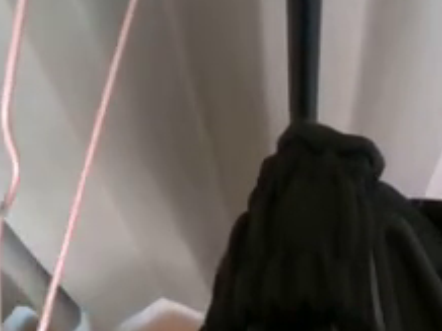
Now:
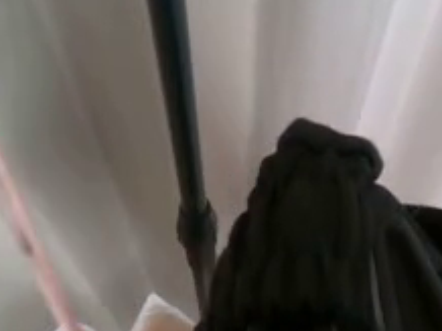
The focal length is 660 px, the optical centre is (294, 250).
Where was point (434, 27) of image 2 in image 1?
out of view
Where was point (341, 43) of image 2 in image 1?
out of view
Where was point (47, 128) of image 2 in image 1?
[158, 107]
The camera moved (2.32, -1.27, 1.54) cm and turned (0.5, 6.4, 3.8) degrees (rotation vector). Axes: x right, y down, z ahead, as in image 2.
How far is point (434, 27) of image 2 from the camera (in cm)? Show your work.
Same point in image 1: out of view, so can't triangulate
Estimated depth: about 73.0 cm
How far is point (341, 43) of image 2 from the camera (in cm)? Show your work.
Same point in image 1: out of view, so can't triangulate
Estimated depth: about 69.6 cm
